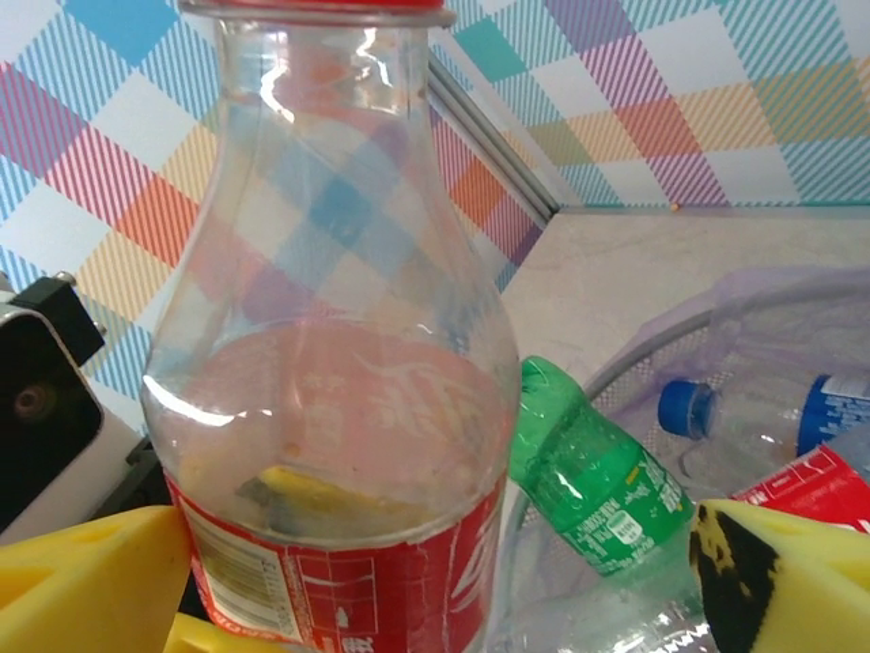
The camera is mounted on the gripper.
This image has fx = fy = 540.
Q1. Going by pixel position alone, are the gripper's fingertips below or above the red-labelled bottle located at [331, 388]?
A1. Below.

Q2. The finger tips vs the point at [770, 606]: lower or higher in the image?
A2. Higher.

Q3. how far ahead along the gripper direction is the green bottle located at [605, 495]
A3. 122 millimeters.

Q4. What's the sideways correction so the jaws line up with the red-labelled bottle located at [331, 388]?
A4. Left: 14 millimeters.

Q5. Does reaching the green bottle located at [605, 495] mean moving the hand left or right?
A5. Right.

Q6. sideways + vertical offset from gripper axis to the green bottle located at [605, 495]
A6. Right: 81 millimeters, down: 108 millimeters.

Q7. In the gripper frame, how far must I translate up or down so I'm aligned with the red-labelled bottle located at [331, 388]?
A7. Up: 34 millimeters.

